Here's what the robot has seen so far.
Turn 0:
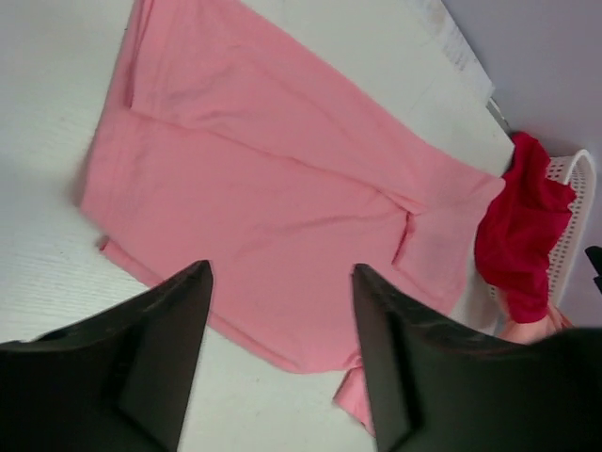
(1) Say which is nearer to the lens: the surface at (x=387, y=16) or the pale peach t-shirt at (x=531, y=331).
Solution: the surface at (x=387, y=16)
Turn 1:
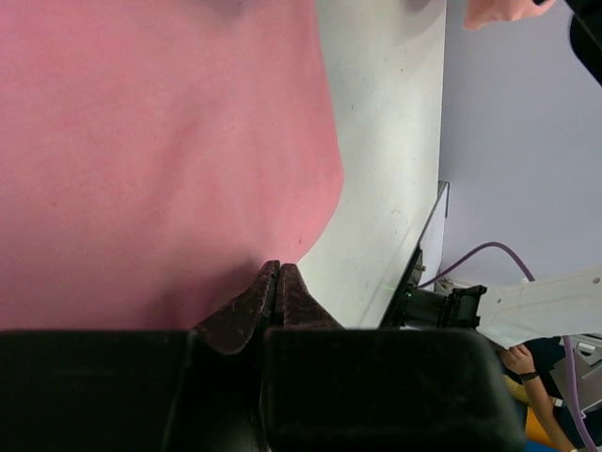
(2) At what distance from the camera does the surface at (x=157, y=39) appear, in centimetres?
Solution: 12.0cm
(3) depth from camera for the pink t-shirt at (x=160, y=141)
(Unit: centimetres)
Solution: 12.8cm
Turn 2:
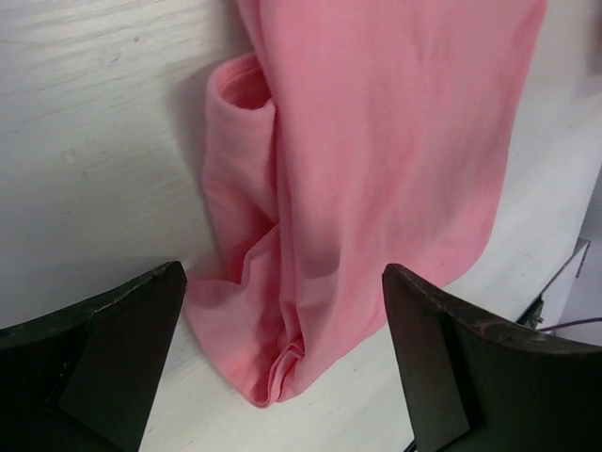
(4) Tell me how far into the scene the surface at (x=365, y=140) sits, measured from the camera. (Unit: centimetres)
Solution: 16.1cm
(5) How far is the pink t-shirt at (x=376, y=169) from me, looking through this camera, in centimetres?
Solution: 17.3cm
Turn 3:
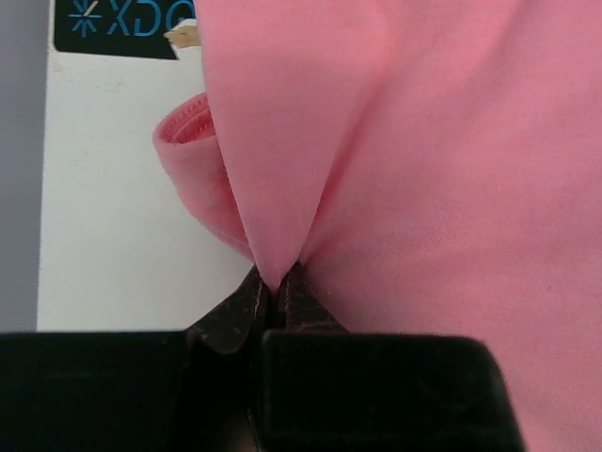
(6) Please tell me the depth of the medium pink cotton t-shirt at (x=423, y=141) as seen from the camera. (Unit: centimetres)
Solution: 11.9cm
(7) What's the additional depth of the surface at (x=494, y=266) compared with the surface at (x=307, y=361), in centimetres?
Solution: 8.2cm
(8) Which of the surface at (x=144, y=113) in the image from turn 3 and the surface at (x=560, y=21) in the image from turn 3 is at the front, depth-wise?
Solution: the surface at (x=560, y=21) in the image from turn 3
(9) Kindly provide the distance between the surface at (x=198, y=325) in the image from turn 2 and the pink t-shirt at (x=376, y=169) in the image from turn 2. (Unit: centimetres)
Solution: 10.8cm
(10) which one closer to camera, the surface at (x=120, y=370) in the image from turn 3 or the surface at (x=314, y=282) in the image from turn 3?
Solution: the surface at (x=120, y=370) in the image from turn 3
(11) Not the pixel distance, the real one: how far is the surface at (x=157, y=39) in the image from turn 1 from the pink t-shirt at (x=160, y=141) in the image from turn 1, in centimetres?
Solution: 3.3cm
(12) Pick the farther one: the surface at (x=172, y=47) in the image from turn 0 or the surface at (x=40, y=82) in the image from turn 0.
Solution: the surface at (x=172, y=47) in the image from turn 0
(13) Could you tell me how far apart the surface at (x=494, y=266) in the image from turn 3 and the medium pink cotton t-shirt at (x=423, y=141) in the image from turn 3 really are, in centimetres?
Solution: 4.5cm
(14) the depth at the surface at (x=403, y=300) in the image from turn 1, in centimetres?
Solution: 56.6cm
